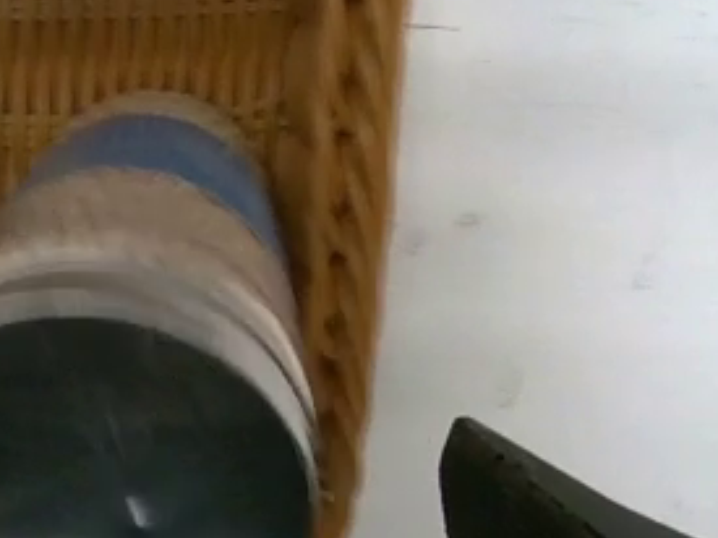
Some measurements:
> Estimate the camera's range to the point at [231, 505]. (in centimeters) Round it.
approx. 12 centimeters
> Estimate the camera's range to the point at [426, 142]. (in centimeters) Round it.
approx. 27 centimeters
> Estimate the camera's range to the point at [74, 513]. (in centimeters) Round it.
approx. 11 centimeters
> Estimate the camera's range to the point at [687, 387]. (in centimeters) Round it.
approx. 31 centimeters
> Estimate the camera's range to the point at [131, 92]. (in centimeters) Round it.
approx. 25 centimeters
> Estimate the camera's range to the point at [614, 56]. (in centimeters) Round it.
approx. 27 centimeters
